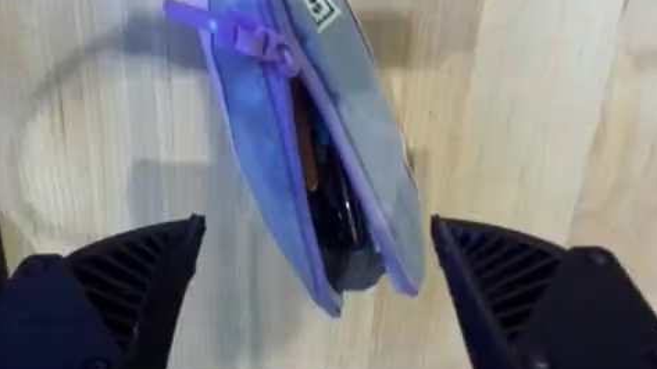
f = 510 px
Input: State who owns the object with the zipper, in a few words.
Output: Can't tell from the photo
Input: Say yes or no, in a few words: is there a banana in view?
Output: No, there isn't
Input: The bag @ (x=281, y=153) to the point at (x=136, y=348), how far, in centimetres? Leave out the unit.
Output: 12.1
Input: The point at (x=404, y=46) is how far from the camera, in centimetres? Leave out the unit.
Output: 30.4
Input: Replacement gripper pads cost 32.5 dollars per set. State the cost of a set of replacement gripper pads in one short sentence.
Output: A set of replacement gripper pads costs 32.5 dollars.
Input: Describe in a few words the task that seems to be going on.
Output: Handling a zippered pouch
Input: Does the bag @ (x=281, y=153) fall at a range of less than 18 cm from the camera? (yes/no)
Output: No.
